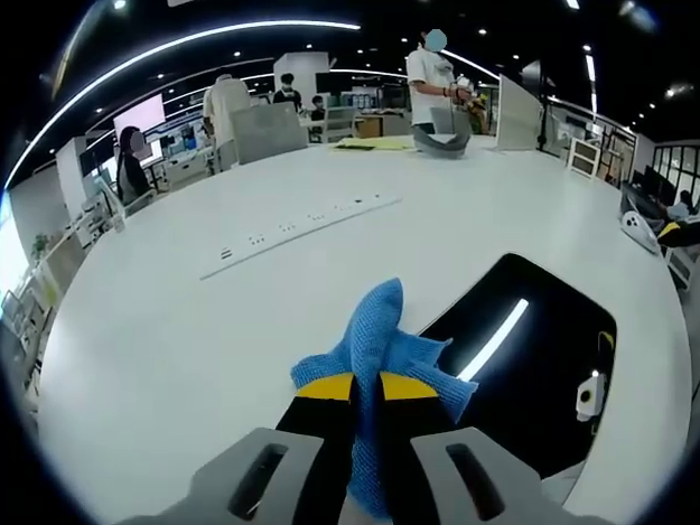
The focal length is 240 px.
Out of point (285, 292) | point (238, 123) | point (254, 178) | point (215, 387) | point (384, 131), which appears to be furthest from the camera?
point (384, 131)

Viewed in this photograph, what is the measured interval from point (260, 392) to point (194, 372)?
0.06 m

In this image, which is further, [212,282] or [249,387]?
[212,282]

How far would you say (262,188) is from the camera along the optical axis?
454mm

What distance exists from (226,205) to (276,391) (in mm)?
383

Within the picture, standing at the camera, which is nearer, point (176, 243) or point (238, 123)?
point (176, 243)

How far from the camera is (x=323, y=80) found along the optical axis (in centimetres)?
300.1

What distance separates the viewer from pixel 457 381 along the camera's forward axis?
0.10 meters

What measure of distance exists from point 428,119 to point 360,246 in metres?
1.43

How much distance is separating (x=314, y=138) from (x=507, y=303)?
3.44 m

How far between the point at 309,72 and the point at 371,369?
6.18 m

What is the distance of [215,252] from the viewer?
0.27 metres

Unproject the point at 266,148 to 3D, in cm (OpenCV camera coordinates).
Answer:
(-51.2, -69.1, 125.0)

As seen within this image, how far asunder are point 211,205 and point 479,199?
50.9cm

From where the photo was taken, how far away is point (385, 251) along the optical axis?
0.24 metres

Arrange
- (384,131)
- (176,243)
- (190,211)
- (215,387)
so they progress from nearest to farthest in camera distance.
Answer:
(215,387) → (176,243) → (190,211) → (384,131)

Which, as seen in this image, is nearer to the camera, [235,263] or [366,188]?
[235,263]

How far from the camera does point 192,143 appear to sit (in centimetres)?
416.0

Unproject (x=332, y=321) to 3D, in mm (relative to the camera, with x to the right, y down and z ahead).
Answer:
(-14, 44, 173)

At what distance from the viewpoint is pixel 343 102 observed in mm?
3305

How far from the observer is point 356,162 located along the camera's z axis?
21.63 inches

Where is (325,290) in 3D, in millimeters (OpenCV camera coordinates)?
(-21, 24, 201)

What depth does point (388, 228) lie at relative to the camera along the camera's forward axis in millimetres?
274
